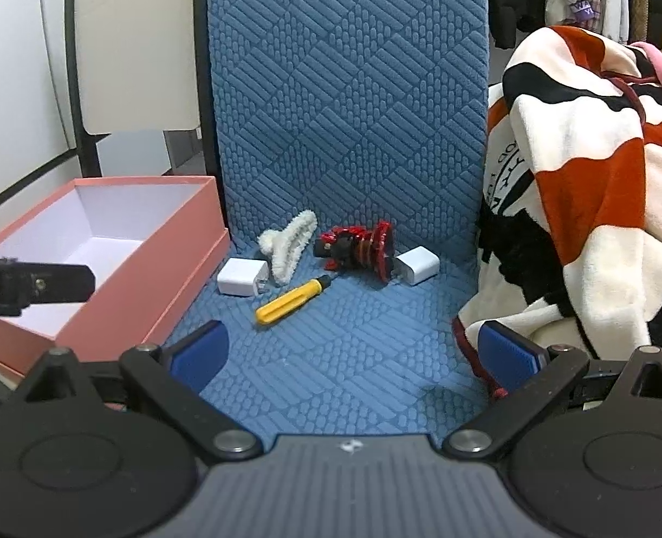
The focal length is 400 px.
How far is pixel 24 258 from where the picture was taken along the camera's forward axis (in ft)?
1.680

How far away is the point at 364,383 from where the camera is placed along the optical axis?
39.3 cm

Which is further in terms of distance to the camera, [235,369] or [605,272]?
[235,369]

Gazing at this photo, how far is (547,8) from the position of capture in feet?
3.001

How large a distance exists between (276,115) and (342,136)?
0.302ft

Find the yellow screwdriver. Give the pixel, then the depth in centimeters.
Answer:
(293, 306), 46.7 centimeters

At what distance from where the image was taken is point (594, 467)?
45 mm

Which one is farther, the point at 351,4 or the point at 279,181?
the point at 279,181

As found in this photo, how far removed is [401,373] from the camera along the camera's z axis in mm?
397

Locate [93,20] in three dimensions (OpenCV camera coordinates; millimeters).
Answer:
(-420, -411, 492)

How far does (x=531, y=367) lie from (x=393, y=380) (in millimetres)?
315

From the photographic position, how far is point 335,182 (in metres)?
0.491

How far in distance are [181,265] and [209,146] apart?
175mm

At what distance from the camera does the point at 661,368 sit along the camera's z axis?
0.066 m

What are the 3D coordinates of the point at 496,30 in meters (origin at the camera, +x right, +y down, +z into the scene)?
(0.500, -0.719, 0.971)

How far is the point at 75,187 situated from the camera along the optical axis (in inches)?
24.03

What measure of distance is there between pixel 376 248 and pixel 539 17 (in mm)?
1103

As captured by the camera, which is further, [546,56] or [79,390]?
[546,56]
